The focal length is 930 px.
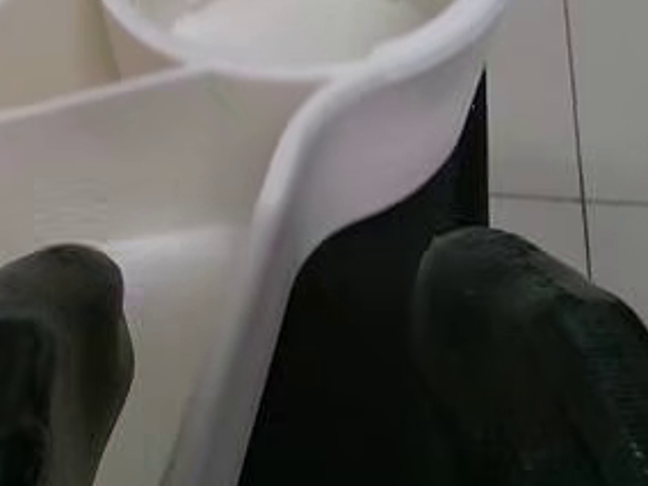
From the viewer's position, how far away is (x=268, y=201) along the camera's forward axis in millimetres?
109

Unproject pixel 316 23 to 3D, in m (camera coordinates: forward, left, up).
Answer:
(0.166, 0.002, 0.039)

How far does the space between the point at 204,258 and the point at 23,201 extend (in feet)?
0.089

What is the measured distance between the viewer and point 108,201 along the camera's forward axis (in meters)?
0.130

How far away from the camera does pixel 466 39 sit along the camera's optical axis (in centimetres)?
12.4

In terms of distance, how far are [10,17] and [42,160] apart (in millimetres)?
26

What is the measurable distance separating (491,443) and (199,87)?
5.8 cm

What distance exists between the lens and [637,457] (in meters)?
0.065

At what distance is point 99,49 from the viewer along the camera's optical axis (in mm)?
144

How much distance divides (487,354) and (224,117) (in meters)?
0.051

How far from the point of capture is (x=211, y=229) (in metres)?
0.133

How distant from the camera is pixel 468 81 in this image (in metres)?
0.140

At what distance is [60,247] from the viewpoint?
100 mm

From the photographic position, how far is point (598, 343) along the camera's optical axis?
7.3cm

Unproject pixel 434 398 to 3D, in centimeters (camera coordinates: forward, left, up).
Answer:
(10.1, -1.1, -1.6)

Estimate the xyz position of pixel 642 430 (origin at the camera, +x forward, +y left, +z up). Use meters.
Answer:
(0.066, -0.021, -0.012)
